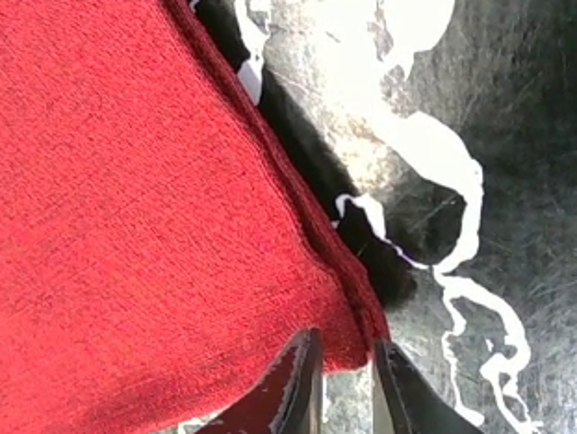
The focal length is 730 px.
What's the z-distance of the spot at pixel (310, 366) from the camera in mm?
Maybe 128 mm.

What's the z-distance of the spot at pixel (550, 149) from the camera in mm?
Maybe 130 mm.

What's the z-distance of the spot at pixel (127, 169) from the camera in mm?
Maybe 170 mm.

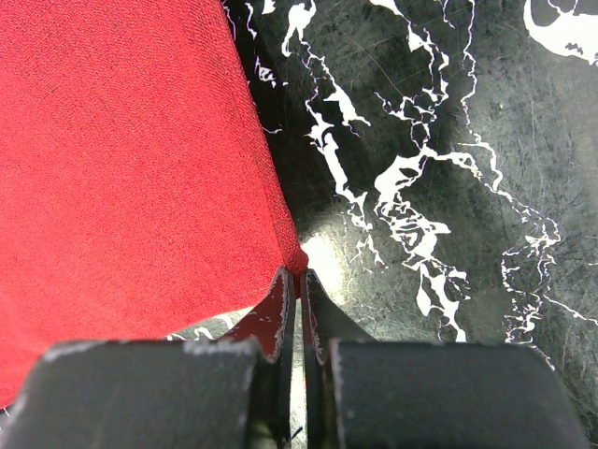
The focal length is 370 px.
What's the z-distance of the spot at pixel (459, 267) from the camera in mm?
Maybe 176 mm.

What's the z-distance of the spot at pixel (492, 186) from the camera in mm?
Maybe 157 mm.

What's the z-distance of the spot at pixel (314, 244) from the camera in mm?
Maybe 191 mm.

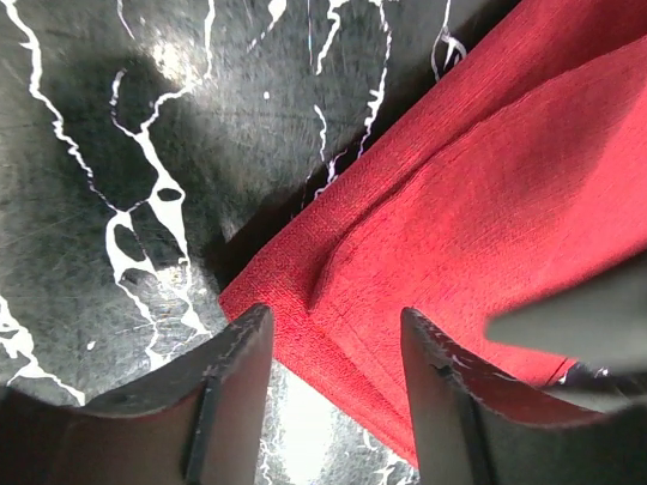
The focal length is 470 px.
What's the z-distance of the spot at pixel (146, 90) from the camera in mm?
Maybe 134 mm.

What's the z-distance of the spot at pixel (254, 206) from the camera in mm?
Maybe 164 mm.

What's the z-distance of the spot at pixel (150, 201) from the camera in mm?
Maybe 146 mm.

